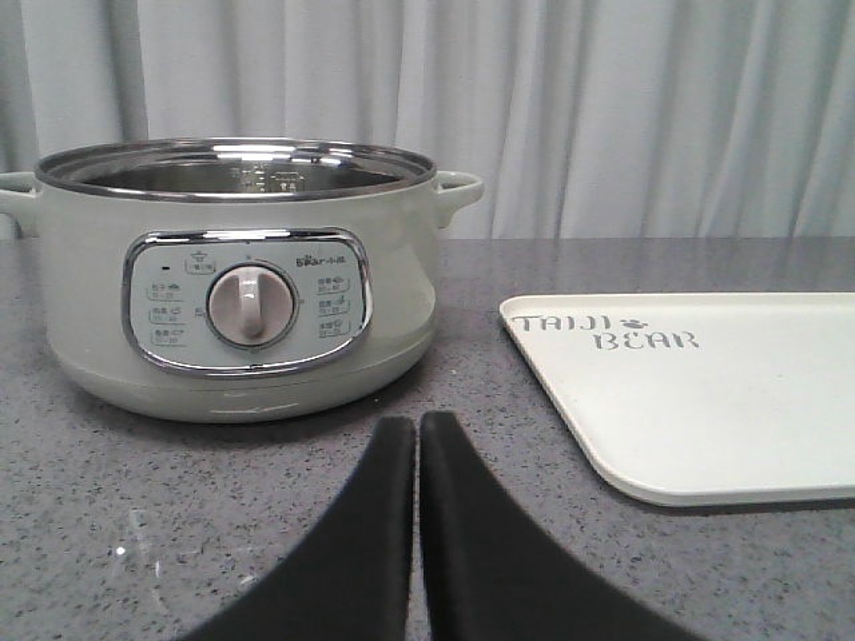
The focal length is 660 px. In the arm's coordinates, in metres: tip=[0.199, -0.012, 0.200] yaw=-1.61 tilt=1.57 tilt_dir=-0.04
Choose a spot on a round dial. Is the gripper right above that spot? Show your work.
Round dial: pixel (250, 303)
Where the gripper would land: below the image
Error right in the image ≈ -0.070 m
Error up in the image ≈ 0.185 m
Image right, in the arm's axes = (cos(yaw), sin(yaw)) = (cos(-1.61), sin(-1.61)) = (-0.039, -0.999)
Image up, in the arm's axes = (-sin(yaw), cos(yaw)) = (0.999, -0.039)
Move = error right · image right + error up · image up = -0.070 · (-0.039, -0.999) + 0.185 · (0.999, -0.039) = (0.188, 0.063) m
Target = tip + move = (0.199, -0.012) + (0.188, 0.063) = (0.387, 0.051) m
Length of the move = √(0.188² + 0.063²) = 0.198 m
Lined up (within 0.02 m)? 0.198 ≥ 0.02, so no
